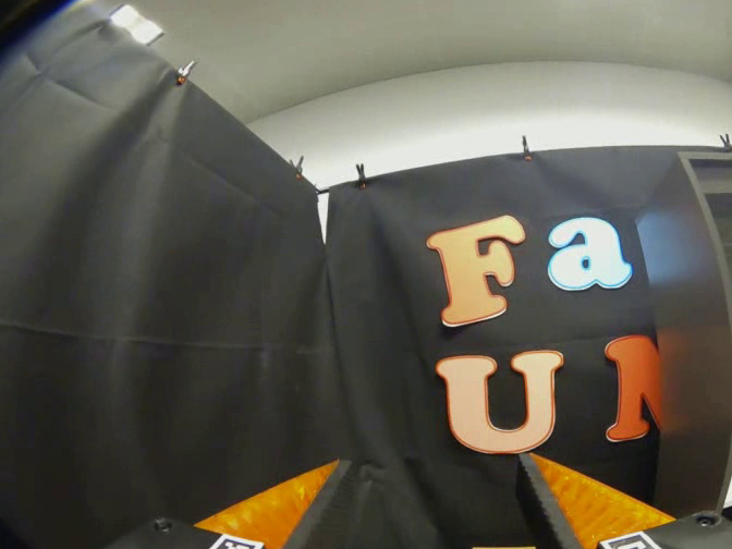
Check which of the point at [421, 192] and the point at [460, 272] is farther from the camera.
the point at [421, 192]
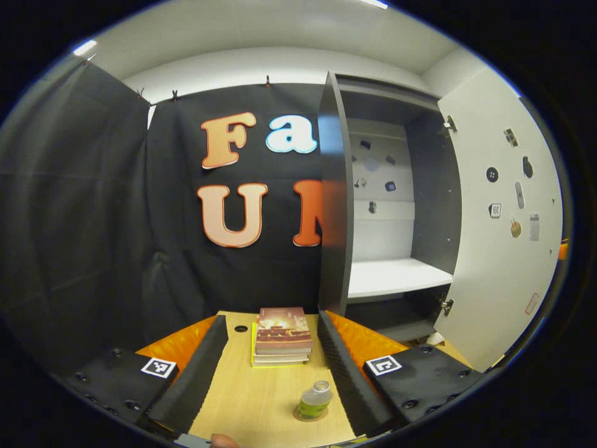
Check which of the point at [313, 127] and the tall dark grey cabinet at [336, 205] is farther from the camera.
the point at [313, 127]
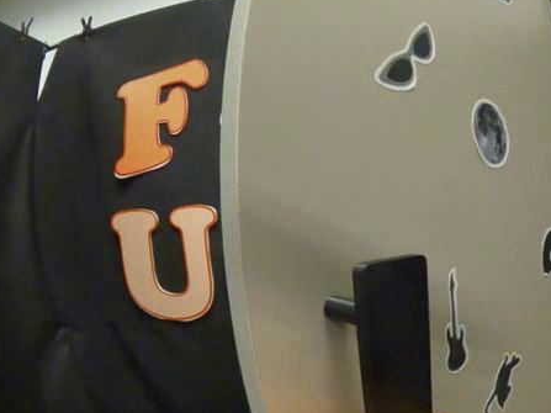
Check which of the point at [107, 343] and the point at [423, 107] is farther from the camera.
the point at [107, 343]
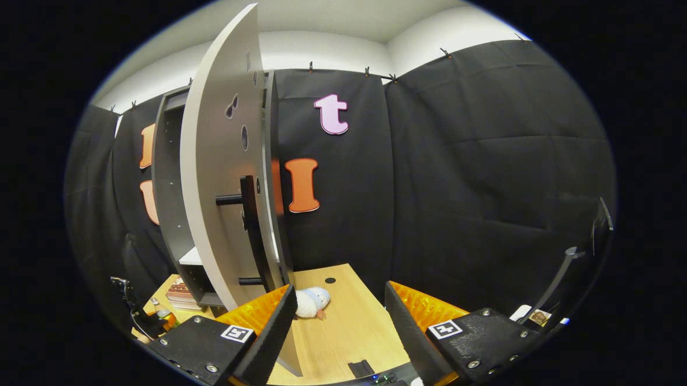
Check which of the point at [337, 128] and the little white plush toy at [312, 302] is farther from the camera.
the point at [337, 128]
